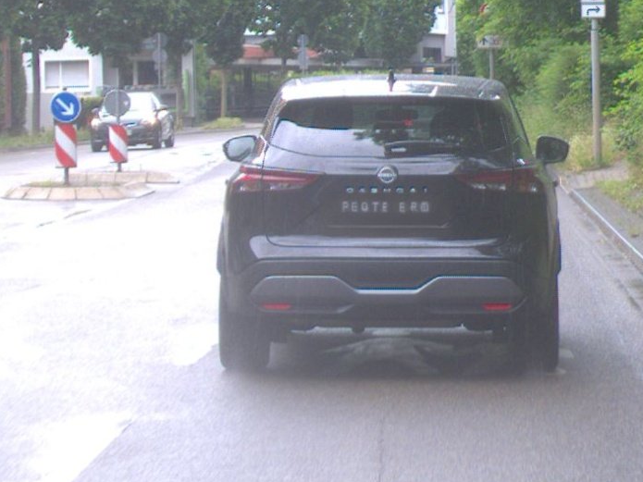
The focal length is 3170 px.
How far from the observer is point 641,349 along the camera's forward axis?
18462 mm

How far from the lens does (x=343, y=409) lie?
51.6ft

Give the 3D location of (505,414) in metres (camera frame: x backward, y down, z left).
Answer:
(-14.97, 0.81, -0.87)

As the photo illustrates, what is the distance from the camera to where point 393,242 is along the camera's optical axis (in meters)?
15.8

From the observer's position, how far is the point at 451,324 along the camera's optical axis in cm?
1589

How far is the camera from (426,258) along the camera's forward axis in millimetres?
15851

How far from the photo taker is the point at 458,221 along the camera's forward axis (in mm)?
15854

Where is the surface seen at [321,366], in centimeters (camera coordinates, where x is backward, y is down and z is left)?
(-1587, 62, 0)

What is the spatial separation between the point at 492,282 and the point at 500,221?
31 centimetres

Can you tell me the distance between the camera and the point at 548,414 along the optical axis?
15004 millimetres

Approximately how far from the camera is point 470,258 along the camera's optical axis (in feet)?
52.0

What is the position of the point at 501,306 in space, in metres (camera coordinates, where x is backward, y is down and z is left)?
(-15.83, 0.33, -0.90)

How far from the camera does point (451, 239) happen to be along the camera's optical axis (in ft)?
52.1
